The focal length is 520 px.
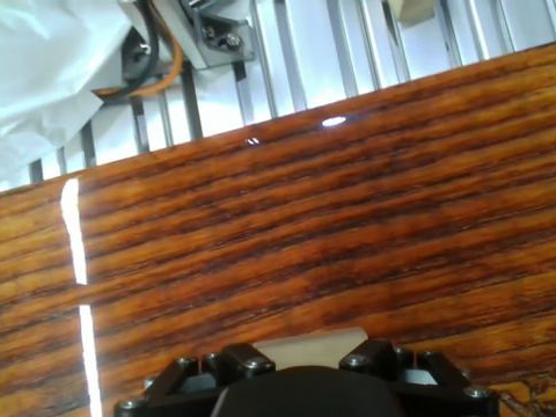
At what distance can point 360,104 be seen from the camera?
1.255ft

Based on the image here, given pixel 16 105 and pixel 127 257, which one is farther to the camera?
pixel 127 257

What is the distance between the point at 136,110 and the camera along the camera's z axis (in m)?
0.401

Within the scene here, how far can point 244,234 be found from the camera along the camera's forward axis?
37.7 cm

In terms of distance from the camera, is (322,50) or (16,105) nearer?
(16,105)

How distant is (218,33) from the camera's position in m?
0.385

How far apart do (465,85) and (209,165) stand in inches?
7.76

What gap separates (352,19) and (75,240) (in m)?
0.261

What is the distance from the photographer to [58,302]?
38.2 cm

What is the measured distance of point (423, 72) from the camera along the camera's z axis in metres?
0.382

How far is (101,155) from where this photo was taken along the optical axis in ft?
1.305

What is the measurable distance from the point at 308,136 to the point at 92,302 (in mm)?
194

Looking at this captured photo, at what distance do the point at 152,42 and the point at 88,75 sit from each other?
5.2cm

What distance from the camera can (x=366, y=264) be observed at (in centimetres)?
36.4

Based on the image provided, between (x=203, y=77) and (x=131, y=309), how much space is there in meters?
0.178

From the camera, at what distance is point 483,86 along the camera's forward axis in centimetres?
37.4

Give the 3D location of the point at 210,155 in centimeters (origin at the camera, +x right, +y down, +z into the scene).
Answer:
(-5.0, -3.9, 38.8)

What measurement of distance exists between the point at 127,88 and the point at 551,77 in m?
0.311

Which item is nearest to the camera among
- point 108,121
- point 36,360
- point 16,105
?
point 16,105

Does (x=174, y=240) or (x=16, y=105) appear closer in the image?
(x=16, y=105)

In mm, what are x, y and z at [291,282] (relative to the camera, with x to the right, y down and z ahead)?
(9, 52, 368)

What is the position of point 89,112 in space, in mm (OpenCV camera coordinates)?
(-138, -71, 398)

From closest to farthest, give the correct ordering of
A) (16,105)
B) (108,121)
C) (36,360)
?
(16,105)
(36,360)
(108,121)
